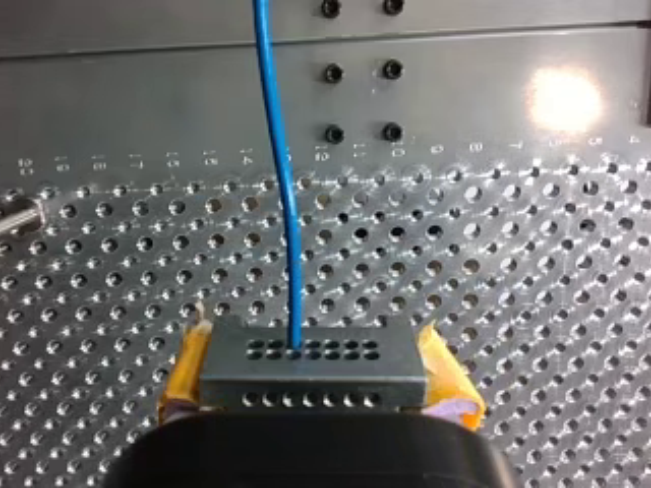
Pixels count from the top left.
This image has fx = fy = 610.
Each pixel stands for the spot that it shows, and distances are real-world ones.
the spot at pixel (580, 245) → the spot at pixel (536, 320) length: 4.8cm.
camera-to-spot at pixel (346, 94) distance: 31.9cm.
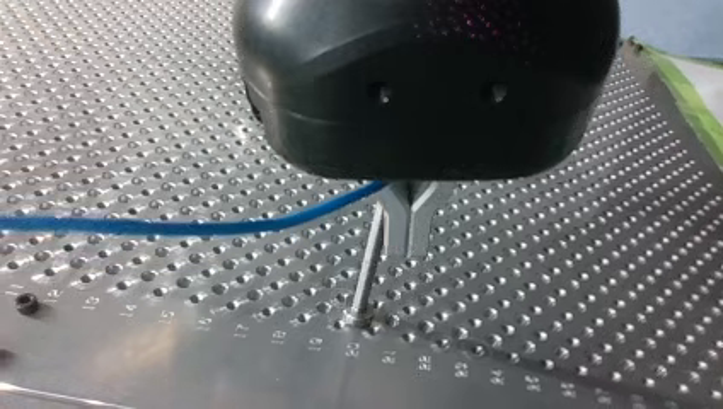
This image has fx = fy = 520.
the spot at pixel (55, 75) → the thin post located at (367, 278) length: 34.5cm.
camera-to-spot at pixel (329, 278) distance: 31.7cm.
